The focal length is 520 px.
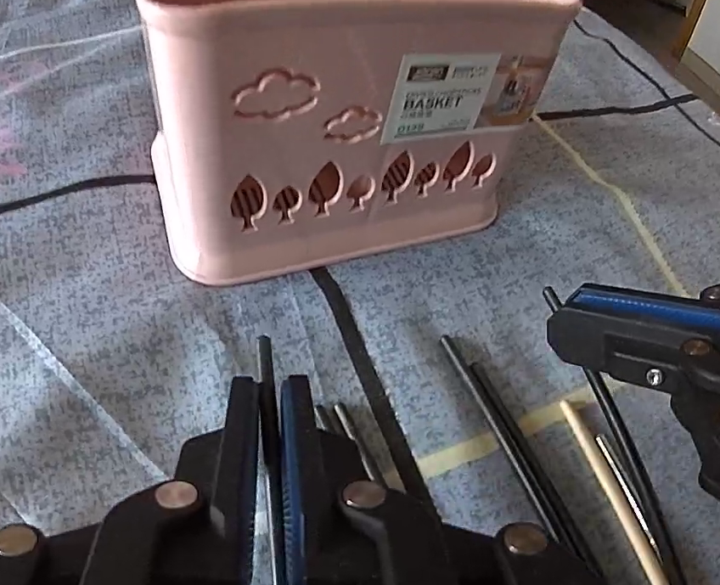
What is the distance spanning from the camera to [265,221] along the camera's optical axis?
18.1 cm

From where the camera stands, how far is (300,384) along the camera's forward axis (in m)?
0.117

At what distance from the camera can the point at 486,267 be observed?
0.217m

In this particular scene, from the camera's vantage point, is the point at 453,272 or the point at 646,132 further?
the point at 646,132

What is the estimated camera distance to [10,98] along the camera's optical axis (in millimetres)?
231

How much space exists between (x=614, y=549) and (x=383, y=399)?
105 mm

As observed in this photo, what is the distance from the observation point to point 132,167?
216 millimetres

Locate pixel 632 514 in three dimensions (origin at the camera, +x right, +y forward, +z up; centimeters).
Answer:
(10.4, 16.3, -8.2)

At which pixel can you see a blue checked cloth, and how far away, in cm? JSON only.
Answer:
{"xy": [19, 268], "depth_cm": 17.5}

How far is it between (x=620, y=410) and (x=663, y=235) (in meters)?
0.115

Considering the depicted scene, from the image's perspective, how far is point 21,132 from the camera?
216mm

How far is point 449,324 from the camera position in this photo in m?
0.198

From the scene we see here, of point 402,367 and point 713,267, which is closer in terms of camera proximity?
point 402,367

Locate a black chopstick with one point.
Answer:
(266, 353)

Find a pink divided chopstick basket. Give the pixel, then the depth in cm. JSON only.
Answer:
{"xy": [206, 73], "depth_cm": 12.3}

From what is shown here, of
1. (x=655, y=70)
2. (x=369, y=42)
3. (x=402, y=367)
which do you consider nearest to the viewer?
(x=369, y=42)

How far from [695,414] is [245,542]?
10.0 cm

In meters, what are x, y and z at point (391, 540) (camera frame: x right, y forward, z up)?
(0.006, 0.073, -0.037)

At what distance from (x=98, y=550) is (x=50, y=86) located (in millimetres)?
273

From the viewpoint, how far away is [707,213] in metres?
0.267
